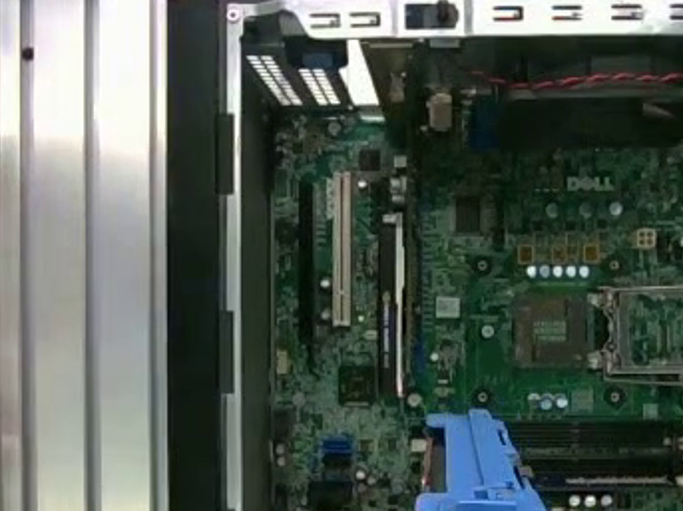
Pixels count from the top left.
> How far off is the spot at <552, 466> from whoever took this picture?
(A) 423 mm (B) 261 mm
A
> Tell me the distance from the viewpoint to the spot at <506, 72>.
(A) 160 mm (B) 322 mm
B
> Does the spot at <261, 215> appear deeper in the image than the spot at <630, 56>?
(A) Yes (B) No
A
